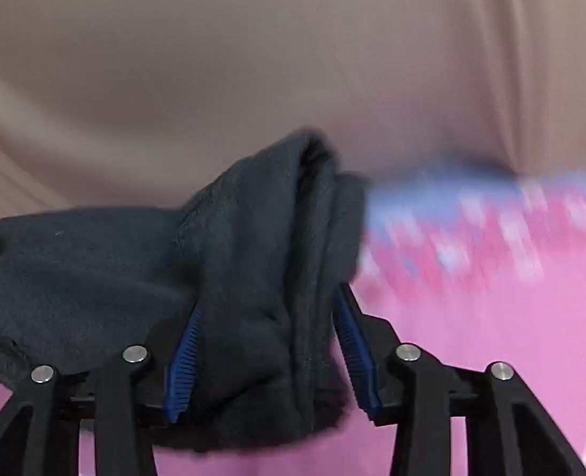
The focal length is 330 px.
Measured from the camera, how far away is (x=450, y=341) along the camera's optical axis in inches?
10.00

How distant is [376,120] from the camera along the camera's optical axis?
0.34m

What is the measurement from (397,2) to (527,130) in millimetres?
228

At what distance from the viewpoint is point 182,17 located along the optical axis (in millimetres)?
249

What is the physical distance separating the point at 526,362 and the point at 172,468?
29.5 cm

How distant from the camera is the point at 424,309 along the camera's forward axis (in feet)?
0.95

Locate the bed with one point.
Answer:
(540, 338)

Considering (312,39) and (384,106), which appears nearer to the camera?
(312,39)

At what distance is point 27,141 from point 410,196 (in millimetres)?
569

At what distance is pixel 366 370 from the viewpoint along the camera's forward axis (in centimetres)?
7.7

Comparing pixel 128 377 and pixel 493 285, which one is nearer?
pixel 128 377

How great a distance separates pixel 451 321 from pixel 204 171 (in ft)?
1.03

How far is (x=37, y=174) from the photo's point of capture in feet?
1.31

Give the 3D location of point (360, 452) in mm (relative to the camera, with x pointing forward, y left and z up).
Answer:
(194, -50, -154)

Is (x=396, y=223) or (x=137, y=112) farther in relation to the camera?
(x=396, y=223)

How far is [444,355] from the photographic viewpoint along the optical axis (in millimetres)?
244

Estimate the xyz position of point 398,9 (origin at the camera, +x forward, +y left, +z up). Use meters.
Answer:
(0.255, -0.111, 0.222)

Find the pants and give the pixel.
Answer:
[263, 263]

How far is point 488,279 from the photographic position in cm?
29.8
